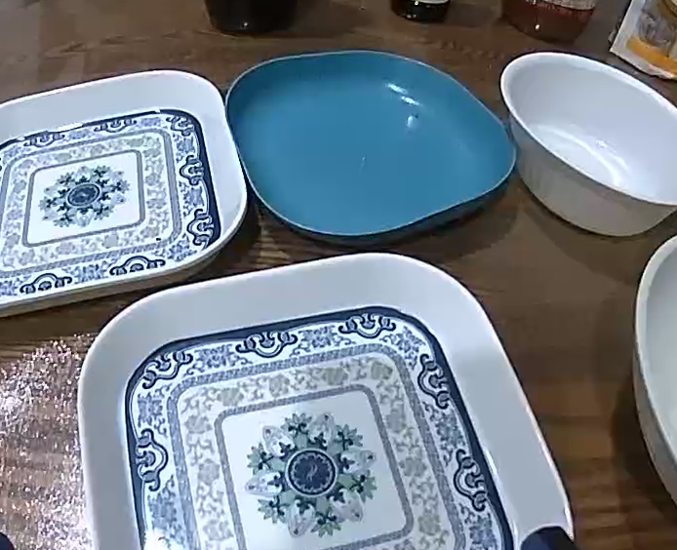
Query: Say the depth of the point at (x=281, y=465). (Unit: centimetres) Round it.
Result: Around 19 centimeters.
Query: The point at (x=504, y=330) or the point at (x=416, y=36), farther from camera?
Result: the point at (x=416, y=36)
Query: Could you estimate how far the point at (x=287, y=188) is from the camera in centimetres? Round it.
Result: About 28 centimeters.
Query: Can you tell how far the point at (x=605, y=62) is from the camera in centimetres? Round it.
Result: About 42 centimeters.
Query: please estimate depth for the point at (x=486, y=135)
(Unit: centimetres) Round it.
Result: 29 centimeters or so.
